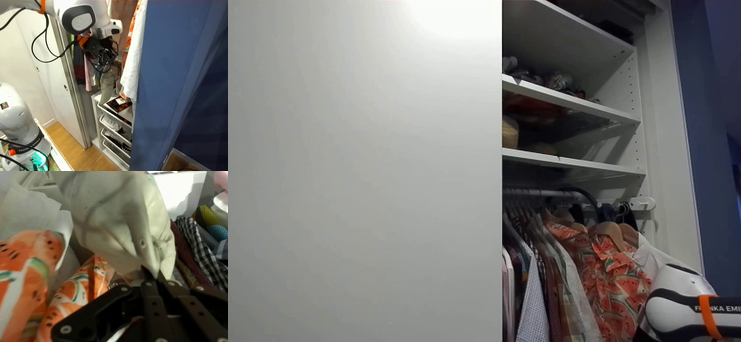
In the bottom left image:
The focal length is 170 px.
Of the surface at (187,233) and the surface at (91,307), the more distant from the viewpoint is the surface at (187,233).
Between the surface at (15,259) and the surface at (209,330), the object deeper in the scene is the surface at (15,259).
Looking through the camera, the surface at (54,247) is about 187 mm away.
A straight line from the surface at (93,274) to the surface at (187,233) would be 226 mm long.
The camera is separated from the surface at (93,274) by 346 mm.
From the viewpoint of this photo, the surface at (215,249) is 325 mm away.
